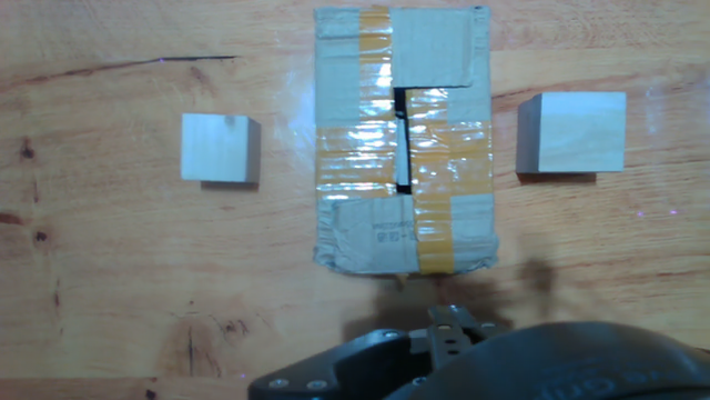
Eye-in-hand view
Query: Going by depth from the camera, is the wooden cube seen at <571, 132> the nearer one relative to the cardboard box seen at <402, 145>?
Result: no
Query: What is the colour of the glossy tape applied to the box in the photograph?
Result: The tape is yellowish-orange.
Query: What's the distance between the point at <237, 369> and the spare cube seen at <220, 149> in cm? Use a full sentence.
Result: Measured in 3D, the distance from the point at <237, 369> to the spare cube seen at <220, 149> is 19.2 cm.
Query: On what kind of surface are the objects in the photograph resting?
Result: A wooden surface
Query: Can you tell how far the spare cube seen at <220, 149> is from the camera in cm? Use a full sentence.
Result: The z-distance from the camera to the spare cube seen at <220, 149> is 38.1 cm.
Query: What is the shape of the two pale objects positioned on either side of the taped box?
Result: Cubes
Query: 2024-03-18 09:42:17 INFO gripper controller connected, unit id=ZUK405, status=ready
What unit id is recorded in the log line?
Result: ZUK405
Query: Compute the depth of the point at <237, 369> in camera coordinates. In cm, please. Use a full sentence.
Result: From where the picture was taken, the point at <237, 369> is about 43.4 cm away.
